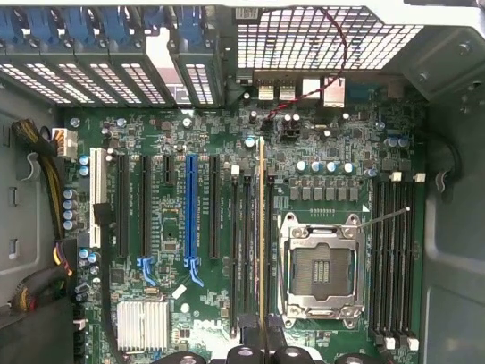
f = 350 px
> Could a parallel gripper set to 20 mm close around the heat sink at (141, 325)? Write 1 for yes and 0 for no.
0
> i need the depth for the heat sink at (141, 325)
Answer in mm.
311
